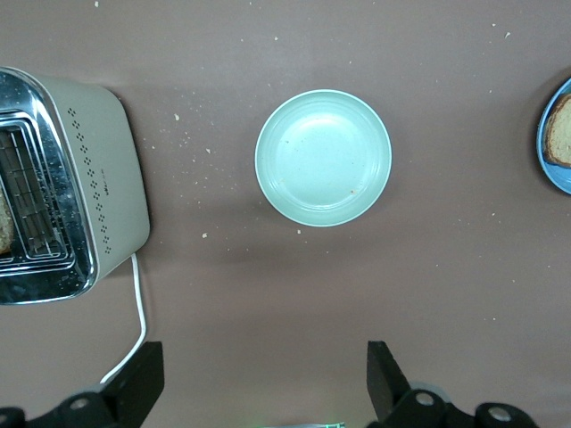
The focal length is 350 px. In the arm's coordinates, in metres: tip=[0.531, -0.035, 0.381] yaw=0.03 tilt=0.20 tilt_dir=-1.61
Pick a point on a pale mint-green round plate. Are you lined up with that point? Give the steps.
Pale mint-green round plate: pixel (324, 144)
Where the gripper would land: (284, 186)
Error right in the picture ≈ 0.060 m
Error up in the picture ≈ 0.061 m
Picture right, in the arm's axes = (cos(yaw), sin(yaw)) = (cos(0.03), sin(0.03)) = (1.000, 0.030)
Picture up, in the arm's axes = (-sin(yaw), cos(yaw)) = (-0.030, 1.000)
Move = error right * picture right + error up * picture up = 0.060 * (1.000, 0.030) + 0.061 * (-0.030, 1.000) = (0.058, 0.063) m
Goal = tip + move = (0.531, -0.035) + (0.058, 0.063) = (0.589, 0.028) m
Length of the move = sqrt(0.058^2 + 0.063^2) = 0.086 m
Lined up (within 0.02 m)? 0.086 >= 0.02, so no
